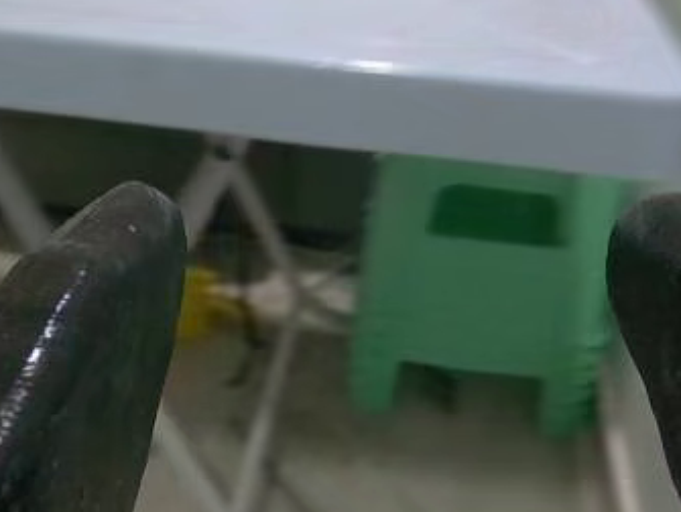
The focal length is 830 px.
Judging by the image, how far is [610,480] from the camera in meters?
0.980

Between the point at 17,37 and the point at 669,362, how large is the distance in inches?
13.37

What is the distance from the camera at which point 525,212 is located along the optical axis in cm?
98.7

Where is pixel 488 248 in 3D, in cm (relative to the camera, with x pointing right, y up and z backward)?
(17.7, 1.1, -97.8)

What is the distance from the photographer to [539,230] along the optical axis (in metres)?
0.986

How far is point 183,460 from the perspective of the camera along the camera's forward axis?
0.779m

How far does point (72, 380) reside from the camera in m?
0.065

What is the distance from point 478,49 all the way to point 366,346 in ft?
2.452

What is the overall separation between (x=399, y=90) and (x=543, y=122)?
0.207ft

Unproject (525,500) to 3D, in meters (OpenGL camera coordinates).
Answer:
(0.223, -0.293, -1.020)

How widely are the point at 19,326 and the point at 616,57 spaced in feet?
1.154

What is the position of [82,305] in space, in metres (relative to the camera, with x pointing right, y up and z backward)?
(-0.022, -0.004, -0.070)

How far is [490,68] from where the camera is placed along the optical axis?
348mm

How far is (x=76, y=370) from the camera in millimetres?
65

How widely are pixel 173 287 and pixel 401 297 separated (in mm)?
940

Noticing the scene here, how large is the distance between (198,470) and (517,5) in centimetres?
53.8

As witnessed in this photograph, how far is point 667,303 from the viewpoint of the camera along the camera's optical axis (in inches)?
3.37

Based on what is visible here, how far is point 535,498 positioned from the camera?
40.20 inches
